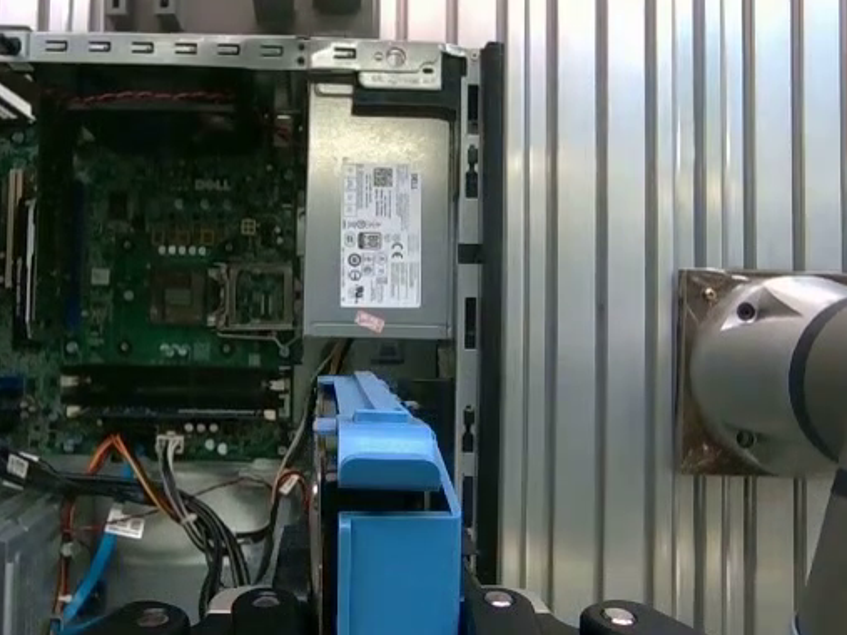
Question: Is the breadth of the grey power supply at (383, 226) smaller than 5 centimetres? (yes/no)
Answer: No.

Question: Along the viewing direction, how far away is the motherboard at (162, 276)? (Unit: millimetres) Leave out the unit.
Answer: 489

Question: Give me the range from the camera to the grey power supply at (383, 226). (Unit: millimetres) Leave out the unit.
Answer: 353

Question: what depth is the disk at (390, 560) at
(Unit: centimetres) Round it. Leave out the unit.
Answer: 11

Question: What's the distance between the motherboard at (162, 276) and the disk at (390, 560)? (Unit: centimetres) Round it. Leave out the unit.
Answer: 41

